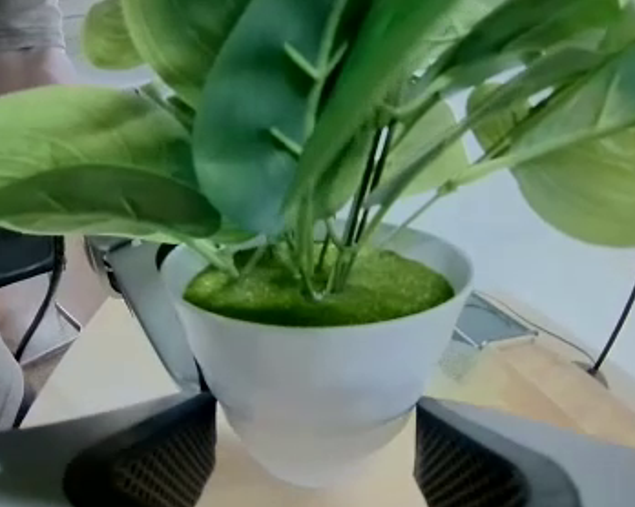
**camera to the white pot located at (x=323, y=365) distance pls
(A) 7 cm
(B) 5 cm**
A

**Where along the depth axis is pixel (x=338, y=360), counting from the camera?
(A) 7 cm
(B) 14 cm**
A

**Looking at this photo, is pixel (x=258, y=190) or pixel (x=135, y=374) farther from where the picture was taken?
(A) pixel (x=135, y=374)
(B) pixel (x=258, y=190)**
A

**Give me the direct distance from the white pot located at (x=323, y=365) to pixel (x=250, y=482).
(A) 19 cm
(B) 74 cm
(C) 10 cm
(D) 37 cm**
A

**Estimate the camera's range to pixel (x=148, y=217).
(A) 6 cm
(B) 9 cm**
B

**For this image, determine the depth of pixel (x=287, y=367).
(A) 4 cm
(B) 2 cm
(C) 7 cm**
C

**Along the viewing direction, how far away is pixel (x=314, y=351)?
(A) 3 cm
(B) 7 cm**
B

**Distance of pixel (x=250, y=482) from camera < 37 cm?
(A) Yes
(B) No**
A

